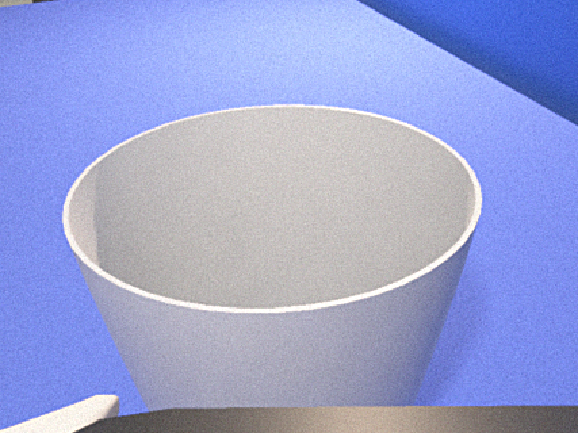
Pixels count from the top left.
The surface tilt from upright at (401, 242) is 9°.
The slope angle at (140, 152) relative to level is 83°.
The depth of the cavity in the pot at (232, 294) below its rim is 0.171 meters.
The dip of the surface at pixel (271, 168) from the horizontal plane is 82°.
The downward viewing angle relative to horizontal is 31°.
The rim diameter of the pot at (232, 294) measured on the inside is 0.212 meters.
